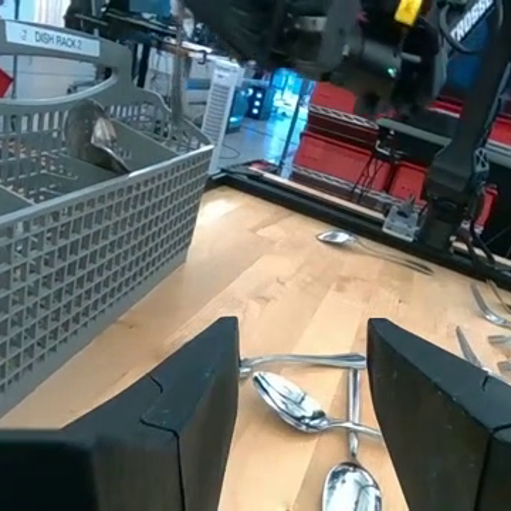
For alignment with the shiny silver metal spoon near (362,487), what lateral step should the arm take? 48 mm right
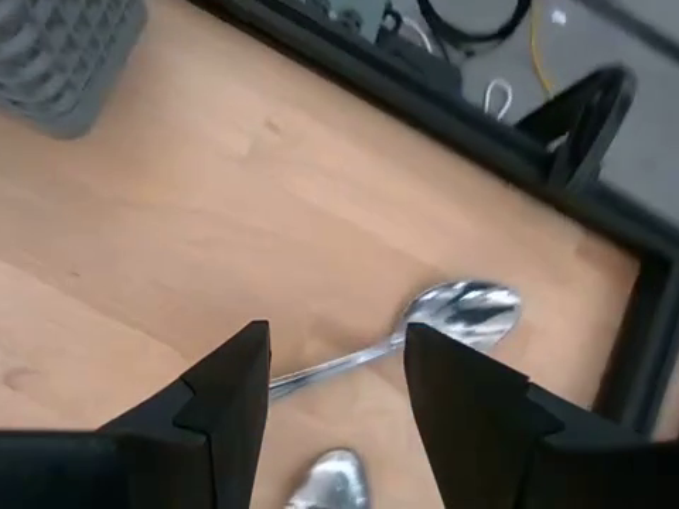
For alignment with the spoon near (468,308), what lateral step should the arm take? 77 mm right
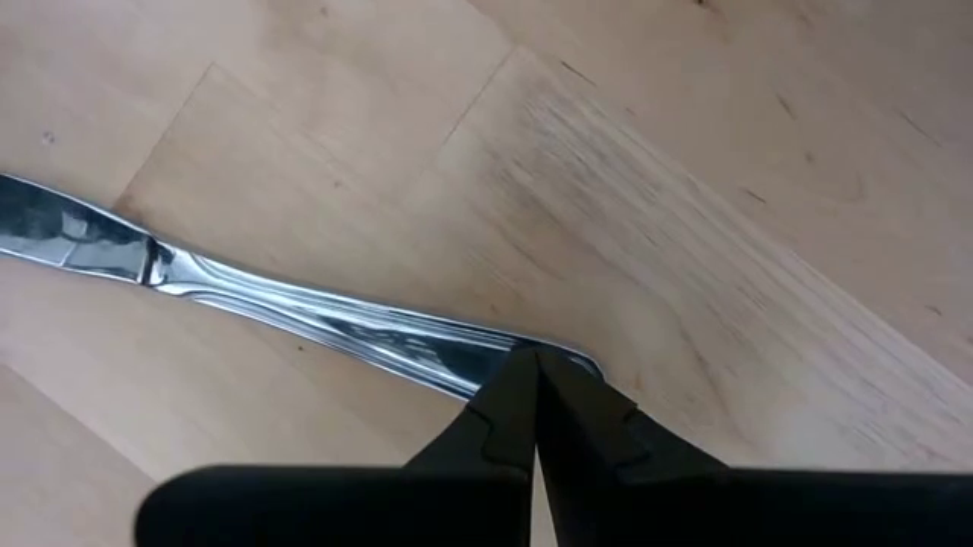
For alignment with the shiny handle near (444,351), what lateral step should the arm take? 21 mm left
